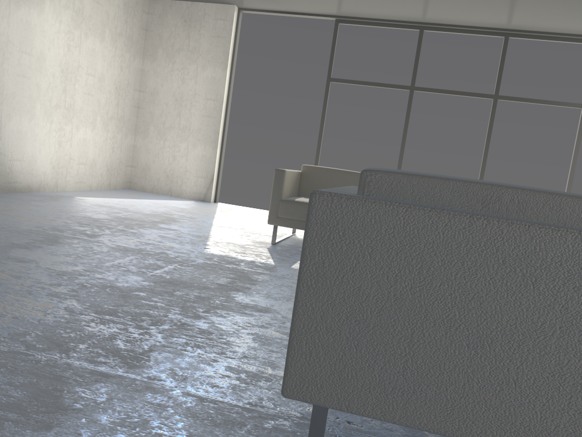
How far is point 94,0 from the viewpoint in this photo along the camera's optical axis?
5.50 m

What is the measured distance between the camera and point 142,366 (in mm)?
1462

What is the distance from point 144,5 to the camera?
21.2 ft

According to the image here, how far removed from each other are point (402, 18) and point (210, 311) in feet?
16.3

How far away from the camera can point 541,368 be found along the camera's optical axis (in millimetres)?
933

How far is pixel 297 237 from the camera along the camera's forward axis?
453cm

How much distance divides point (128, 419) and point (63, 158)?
4.86 meters

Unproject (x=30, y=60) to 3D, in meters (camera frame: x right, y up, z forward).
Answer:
(-2.45, 1.49, 4.75)

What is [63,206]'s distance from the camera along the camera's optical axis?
4.38 metres

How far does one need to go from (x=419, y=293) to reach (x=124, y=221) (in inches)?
136

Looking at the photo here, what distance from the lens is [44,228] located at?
130 inches

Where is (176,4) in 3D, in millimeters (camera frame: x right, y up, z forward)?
(-1468, 2743, 6462)

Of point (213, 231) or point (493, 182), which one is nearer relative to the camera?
point (493, 182)

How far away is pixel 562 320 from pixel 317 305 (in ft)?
1.49

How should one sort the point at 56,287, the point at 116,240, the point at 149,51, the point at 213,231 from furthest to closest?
the point at 149,51
the point at 213,231
the point at 116,240
the point at 56,287

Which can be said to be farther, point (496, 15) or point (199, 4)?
point (199, 4)

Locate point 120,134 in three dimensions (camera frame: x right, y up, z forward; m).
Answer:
(-2.17, 1.07, 6.42)

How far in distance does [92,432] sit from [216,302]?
1.11 metres

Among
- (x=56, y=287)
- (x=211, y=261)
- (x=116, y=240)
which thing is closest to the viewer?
(x=56, y=287)

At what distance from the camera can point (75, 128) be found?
5.54 metres

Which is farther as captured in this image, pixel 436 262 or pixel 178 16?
pixel 178 16

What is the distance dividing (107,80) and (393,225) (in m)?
5.77

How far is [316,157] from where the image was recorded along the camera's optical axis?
638 cm
